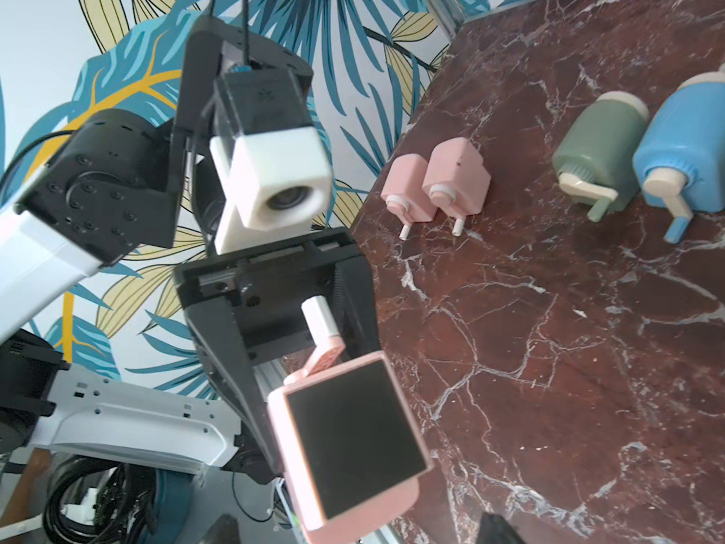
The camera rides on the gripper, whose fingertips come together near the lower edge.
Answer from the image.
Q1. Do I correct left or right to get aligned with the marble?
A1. Right

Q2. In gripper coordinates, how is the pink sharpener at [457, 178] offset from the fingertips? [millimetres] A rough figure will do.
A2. Right by 123 millimeters, up by 32 millimeters, forward by 425 millimeters

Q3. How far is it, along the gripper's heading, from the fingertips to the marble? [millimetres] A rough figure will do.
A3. 180 millimeters

